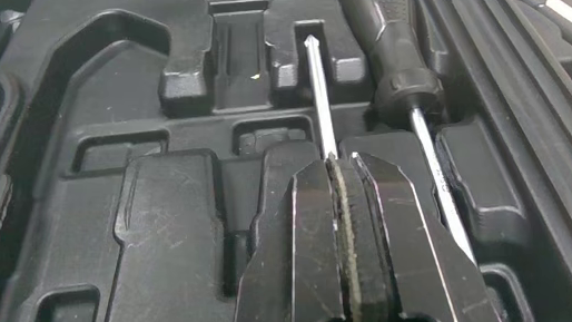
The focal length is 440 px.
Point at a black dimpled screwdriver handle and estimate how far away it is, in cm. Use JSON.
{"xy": [377, 1], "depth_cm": 15.8}
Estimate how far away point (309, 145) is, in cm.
12.4
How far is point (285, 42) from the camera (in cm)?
15.5
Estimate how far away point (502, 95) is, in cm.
12.6
